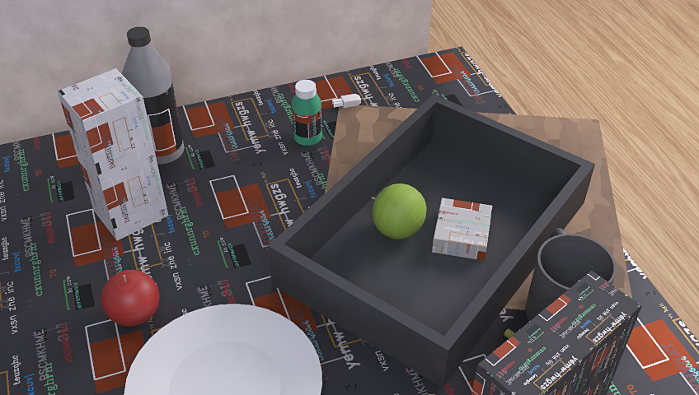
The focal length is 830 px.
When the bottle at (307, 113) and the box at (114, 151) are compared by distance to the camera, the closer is the box.
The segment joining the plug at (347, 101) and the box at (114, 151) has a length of 1.4ft.
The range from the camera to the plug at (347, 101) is 4.4ft.
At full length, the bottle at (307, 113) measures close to 0.3ft.
